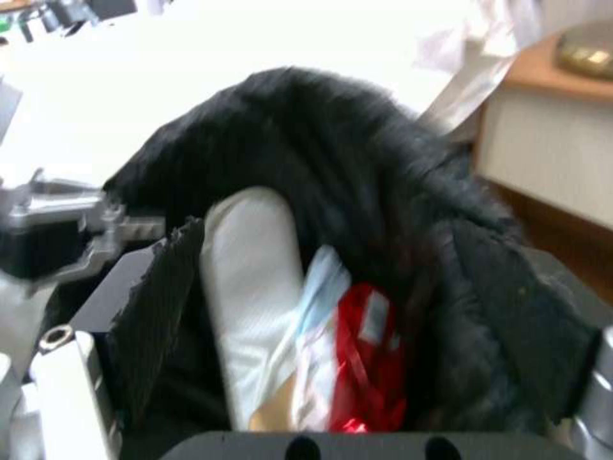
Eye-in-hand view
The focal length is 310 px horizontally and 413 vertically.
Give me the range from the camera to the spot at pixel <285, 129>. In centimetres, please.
I'd say 24.6 centimetres.
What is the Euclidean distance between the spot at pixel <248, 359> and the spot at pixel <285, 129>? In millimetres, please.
About 159 millimetres.
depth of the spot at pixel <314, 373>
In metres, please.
It's about 0.272 metres away.
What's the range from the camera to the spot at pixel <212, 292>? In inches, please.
The depth is 10.8 inches.
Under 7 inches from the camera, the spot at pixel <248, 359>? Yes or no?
no
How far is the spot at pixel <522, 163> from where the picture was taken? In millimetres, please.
568 millimetres from the camera.
